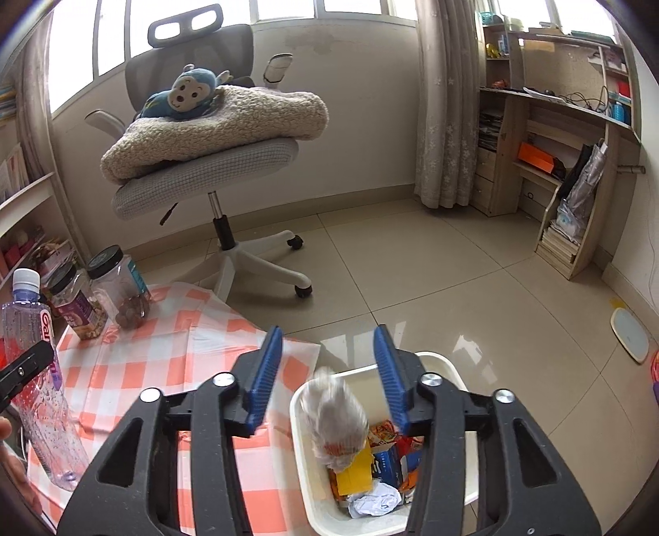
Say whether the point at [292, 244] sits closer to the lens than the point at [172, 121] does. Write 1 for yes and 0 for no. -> 0
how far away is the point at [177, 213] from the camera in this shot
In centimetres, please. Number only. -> 115.8
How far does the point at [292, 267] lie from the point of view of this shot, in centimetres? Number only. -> 98.7
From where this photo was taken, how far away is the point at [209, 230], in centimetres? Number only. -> 125.3
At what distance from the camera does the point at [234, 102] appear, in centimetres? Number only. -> 43.7
